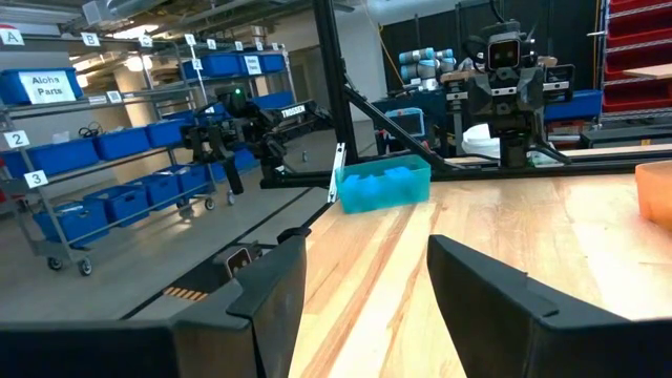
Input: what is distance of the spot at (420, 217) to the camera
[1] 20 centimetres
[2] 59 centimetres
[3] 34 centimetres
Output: 2
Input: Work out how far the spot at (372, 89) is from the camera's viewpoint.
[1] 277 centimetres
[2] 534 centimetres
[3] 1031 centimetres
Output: 2
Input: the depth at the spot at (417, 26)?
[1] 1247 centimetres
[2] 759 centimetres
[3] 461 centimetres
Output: 3
